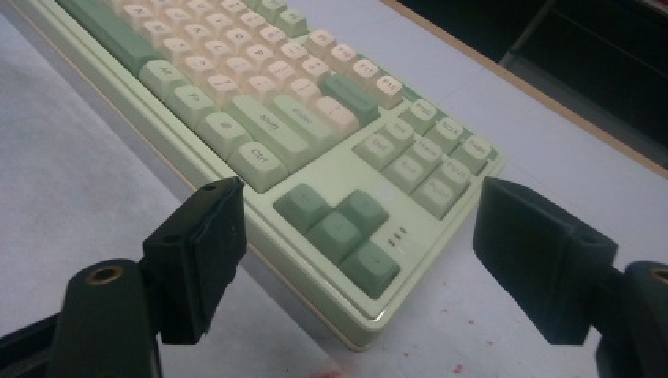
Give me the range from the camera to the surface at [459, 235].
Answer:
202mm or so.
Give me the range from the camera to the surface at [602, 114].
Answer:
1323mm or so.
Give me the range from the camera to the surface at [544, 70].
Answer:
1379mm or so.
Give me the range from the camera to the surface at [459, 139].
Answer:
201mm or so.
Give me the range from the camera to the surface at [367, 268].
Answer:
132mm or so.
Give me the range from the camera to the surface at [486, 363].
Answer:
155mm or so.
